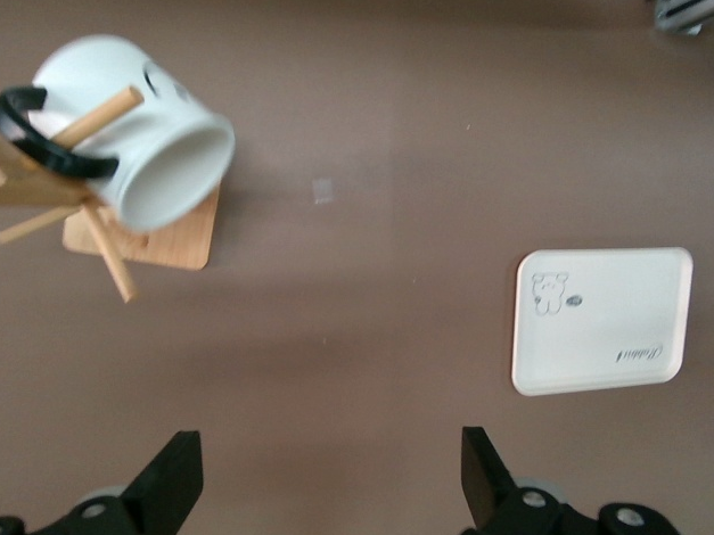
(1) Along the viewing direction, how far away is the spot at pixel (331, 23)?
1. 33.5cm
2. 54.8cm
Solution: 2. 54.8cm
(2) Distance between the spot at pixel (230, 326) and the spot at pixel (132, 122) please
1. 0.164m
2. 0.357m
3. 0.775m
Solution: 2. 0.357m
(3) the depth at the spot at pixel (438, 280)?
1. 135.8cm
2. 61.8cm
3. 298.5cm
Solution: 2. 61.8cm
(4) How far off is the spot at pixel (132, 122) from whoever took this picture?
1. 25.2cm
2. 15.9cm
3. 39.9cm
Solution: 1. 25.2cm
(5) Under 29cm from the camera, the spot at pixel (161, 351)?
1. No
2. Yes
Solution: 1. No
